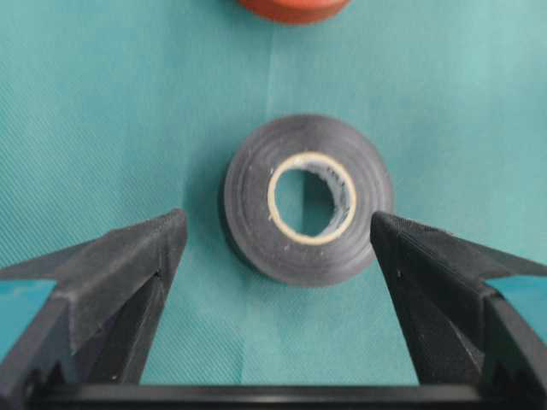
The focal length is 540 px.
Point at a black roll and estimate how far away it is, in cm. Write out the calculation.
Pixel: (318, 144)
Edges: (276, 279), (335, 119)
Apparent size = sqrt((335 - 276)^2 + (279 - 119)^2) = 171 px
Actual size ≈ 6.9 cm
Depth = focal length * actual size / apparent size = 540 * 6.9 / 171 = 21.8 cm
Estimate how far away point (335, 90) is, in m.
0.244
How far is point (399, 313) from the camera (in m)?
0.144
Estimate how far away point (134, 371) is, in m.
0.127
